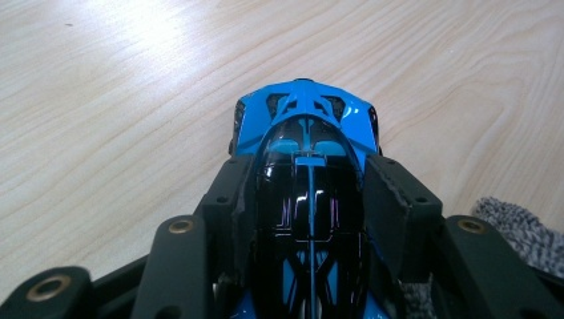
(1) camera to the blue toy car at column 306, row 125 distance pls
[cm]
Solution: 11.6 cm.
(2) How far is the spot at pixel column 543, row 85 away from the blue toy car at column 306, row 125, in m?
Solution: 0.181 m.
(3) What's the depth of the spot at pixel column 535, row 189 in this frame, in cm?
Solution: 15.0 cm.
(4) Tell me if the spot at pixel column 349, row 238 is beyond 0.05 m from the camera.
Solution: Yes.
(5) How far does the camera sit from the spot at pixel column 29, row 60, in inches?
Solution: 6.7 in.
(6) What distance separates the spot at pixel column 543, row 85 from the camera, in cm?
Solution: 18.9 cm.
